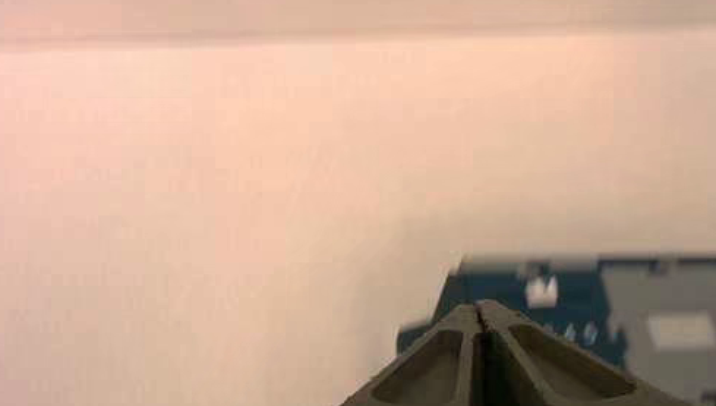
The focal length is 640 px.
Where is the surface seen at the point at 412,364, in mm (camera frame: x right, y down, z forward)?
(9, 26, 100)

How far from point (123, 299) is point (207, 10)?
0.292m

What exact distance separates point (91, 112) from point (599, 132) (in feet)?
1.578

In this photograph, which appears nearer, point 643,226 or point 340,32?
point 643,226

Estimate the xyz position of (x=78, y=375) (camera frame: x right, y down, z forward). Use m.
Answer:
(-0.194, 0.122, 0.467)

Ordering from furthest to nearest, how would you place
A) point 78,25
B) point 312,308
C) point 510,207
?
1. point 78,25
2. point 510,207
3. point 312,308

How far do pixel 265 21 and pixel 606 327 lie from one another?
1.446ft

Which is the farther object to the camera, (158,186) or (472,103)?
(472,103)

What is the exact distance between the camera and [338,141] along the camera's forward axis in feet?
1.968

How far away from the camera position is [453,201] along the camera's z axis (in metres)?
0.565

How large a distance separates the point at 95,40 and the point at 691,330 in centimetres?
58.9

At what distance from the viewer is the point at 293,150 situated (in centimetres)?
59.2

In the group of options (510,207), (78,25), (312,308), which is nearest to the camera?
(312,308)

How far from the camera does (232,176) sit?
57.1 cm

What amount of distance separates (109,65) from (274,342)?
13.02 inches

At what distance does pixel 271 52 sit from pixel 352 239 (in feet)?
0.775

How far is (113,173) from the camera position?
0.568 m

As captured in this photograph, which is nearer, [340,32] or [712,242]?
[712,242]

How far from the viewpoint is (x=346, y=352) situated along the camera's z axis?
0.483m

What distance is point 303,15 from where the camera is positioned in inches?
25.62

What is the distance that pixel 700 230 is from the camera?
0.552 metres

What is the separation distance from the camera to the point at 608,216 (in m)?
0.559

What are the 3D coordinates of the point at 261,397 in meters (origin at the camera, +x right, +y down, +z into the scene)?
(-0.067, 0.140, 0.461)
